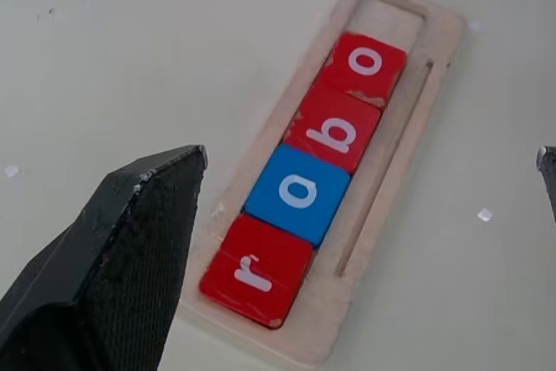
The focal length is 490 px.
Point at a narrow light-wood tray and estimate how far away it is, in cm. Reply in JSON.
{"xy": [400, 20], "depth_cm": 22.5}
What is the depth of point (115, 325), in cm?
6.3
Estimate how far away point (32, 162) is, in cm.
18.2
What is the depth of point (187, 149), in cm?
9.5
